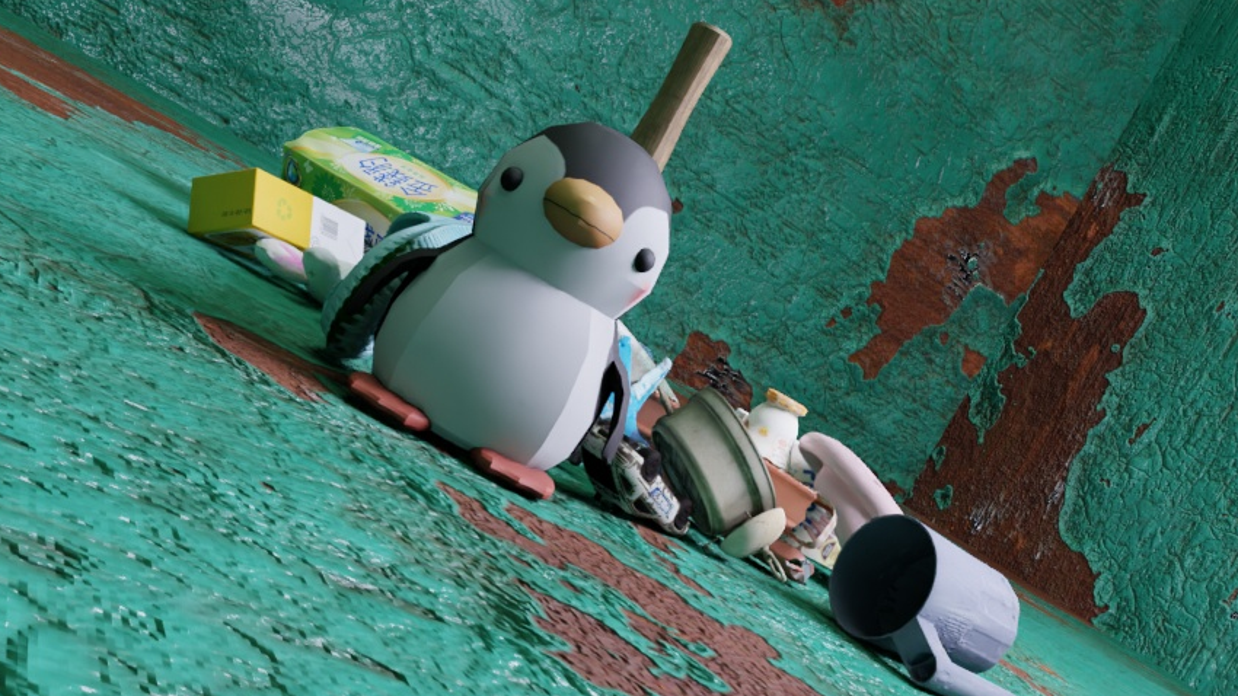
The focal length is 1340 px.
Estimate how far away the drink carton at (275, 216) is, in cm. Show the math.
Opposite edges: (190, 195), (363, 227)
Actual span ≈ 12.8 cm
Apparent span = √((363 - 190)² + (227 - 195)²) = 176 px
Depth = focal length × actual span / apparent span = 1340 × 12.8 / 176 = 97.5 cm
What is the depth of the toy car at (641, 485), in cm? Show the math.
Opposite edges: (580, 452), (688, 507)
Actual span ≈ 7.3 cm
Apparent span = √((688 - 580)² + (507 - 452)²) = 121 px
Depth = focal length × actual span / apparent span = 1340 × 7.3 / 121 = 80.8 cm
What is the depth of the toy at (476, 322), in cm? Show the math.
Opposite edges: (545, 129), (545, 472)
Actual span ≈ 18.6 cm
Apparent span = 472 - 129 = 343 px
Depth = focal length × actual span / apparent span = 1340 × 18.6 / 343 = 72.7 cm
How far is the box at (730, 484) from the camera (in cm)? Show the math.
Opposite edges: (661, 415), (807, 578)
Actual span ≈ 15.2 cm
Apparent span = √((807 - 661)² + (578 - 415)²) = 219 px
Depth = focal length × actual span / apparent span = 1340 × 15.2 / 219 = 93.0 cm
